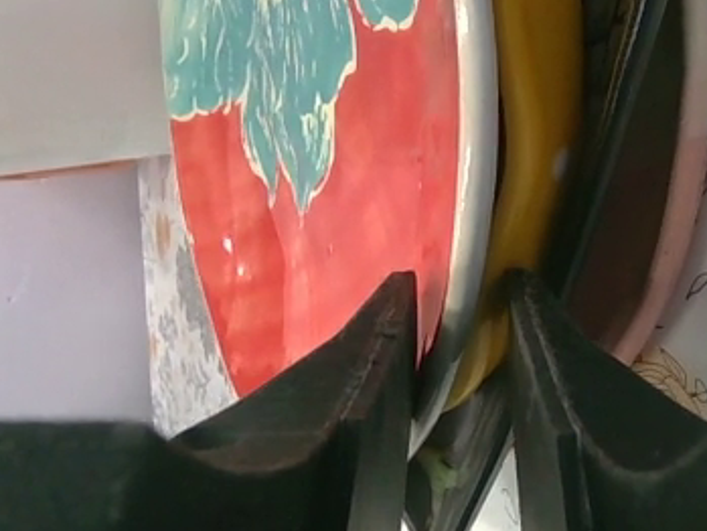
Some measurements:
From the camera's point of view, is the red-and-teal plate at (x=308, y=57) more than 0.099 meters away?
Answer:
yes
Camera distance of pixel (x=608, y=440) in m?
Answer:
Looks like 0.072 meters.
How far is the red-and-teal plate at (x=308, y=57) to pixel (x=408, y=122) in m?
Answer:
0.060 meters
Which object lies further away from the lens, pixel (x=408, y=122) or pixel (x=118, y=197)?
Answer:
That would be pixel (x=118, y=197).
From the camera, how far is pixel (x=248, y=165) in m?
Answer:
Roughly 0.271 meters from the viewpoint.
